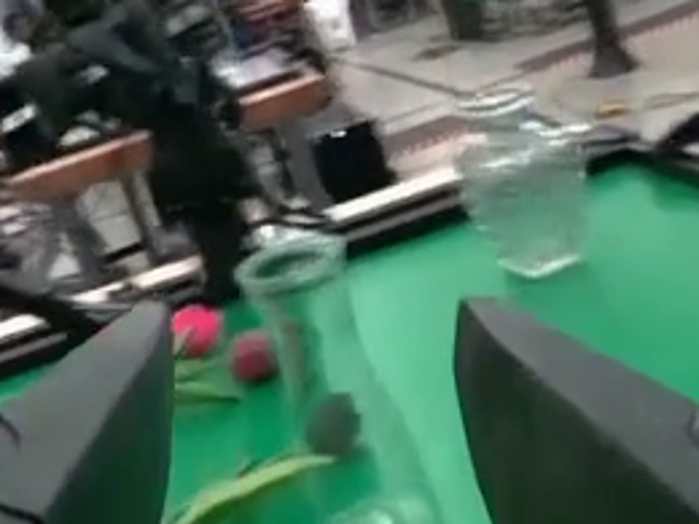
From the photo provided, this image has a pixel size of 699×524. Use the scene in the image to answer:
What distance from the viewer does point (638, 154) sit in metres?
0.781

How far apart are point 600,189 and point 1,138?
1.562 ft

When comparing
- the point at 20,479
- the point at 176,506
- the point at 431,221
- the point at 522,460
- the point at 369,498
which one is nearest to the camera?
the point at 20,479

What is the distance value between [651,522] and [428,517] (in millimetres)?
338

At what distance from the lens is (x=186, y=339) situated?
662 mm

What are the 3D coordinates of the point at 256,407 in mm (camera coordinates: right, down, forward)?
(-61, 92, 564)

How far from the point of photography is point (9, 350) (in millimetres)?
773

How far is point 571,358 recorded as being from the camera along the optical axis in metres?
0.089

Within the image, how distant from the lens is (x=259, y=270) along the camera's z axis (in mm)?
376

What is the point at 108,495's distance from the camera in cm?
7.0

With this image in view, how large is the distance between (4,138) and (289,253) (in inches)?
12.02

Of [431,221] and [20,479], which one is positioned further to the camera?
[431,221]

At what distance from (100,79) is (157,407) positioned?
532mm

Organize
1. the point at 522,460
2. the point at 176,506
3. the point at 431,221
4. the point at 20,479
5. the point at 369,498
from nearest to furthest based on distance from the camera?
1. the point at 20,479
2. the point at 522,460
3. the point at 369,498
4. the point at 176,506
5. the point at 431,221

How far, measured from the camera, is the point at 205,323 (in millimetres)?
676

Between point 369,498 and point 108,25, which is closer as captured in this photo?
point 369,498

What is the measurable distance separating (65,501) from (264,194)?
709mm

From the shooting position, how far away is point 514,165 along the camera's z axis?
602 mm

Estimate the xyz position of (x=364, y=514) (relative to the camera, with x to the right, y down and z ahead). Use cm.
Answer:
(0.5, 10.7, 38.6)

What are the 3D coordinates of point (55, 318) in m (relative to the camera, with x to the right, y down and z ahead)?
(-0.264, 0.051, 0.760)

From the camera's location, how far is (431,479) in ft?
1.465

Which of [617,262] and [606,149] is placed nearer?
[617,262]

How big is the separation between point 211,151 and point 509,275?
258 millimetres
